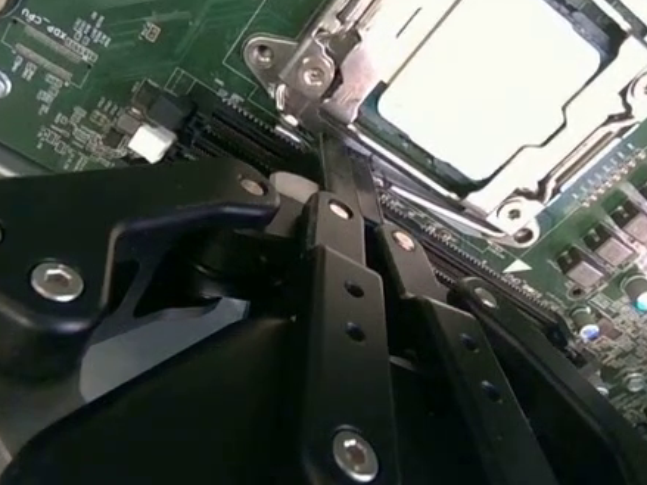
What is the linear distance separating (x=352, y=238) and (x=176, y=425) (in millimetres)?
57

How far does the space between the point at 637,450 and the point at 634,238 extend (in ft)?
0.323

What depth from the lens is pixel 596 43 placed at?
141mm

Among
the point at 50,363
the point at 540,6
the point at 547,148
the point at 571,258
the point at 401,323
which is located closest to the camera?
the point at 50,363

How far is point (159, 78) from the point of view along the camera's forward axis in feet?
0.482

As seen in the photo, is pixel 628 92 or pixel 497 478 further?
pixel 628 92

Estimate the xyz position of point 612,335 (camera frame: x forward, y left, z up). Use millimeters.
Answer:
(208, -99, -32)

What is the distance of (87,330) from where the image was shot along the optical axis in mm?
69

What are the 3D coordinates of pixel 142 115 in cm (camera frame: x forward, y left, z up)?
(15.1, 4.8, 3.4)

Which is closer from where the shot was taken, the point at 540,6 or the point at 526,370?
the point at 526,370

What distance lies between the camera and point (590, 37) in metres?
0.141

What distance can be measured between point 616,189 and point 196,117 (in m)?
0.122

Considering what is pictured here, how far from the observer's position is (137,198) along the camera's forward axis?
0.092m

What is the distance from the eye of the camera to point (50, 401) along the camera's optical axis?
6.9 cm

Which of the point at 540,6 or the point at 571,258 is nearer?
the point at 540,6

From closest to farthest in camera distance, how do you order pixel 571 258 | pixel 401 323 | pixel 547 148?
pixel 401 323 < pixel 547 148 < pixel 571 258

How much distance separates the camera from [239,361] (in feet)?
0.257

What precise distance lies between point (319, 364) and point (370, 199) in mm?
68

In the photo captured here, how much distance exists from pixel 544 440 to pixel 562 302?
10.7 cm

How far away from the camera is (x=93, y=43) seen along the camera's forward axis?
0.461ft

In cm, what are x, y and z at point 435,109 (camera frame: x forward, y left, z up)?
(14.7, -2.8, 3.4)

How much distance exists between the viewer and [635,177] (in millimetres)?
171

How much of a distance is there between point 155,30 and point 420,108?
0.069 meters
